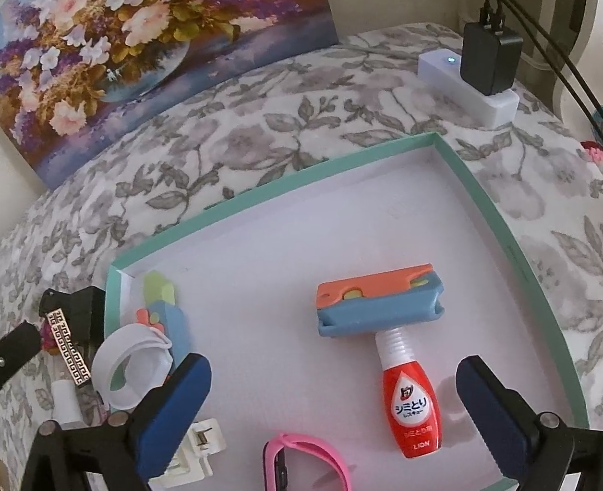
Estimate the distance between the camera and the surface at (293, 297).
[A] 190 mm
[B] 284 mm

A

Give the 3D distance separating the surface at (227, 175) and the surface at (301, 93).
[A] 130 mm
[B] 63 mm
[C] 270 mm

A

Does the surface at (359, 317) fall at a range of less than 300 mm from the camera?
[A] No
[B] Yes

B

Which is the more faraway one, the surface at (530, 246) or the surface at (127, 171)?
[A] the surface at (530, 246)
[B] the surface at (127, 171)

B

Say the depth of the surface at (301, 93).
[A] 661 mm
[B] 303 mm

B

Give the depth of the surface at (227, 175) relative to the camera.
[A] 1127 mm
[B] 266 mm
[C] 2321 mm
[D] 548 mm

B

